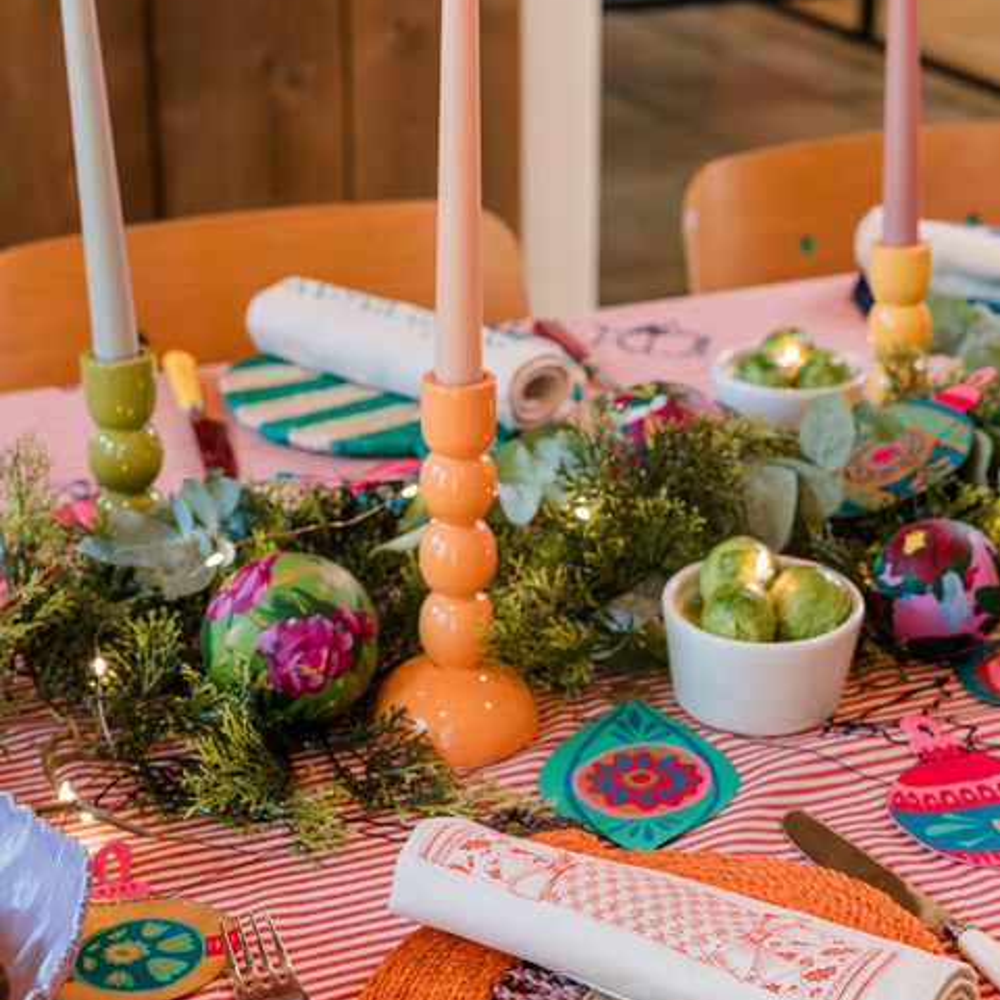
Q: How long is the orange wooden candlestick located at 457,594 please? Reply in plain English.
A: The longest side of the orange wooden candlestick located at 457,594 is approximately 0.22 meters.
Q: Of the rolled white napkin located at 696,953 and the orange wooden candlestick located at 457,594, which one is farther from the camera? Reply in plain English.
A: Between the rolled white napkin located at 696,953 and the orange wooden candlestick located at 457,594, the one that lies farther from the camera is the orange wooden candlestick.
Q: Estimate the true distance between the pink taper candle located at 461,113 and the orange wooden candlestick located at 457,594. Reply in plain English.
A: From the pink taper candle located at 461,113 to the orange wooden candlestick located at 457,594 it is 0.29 meters.
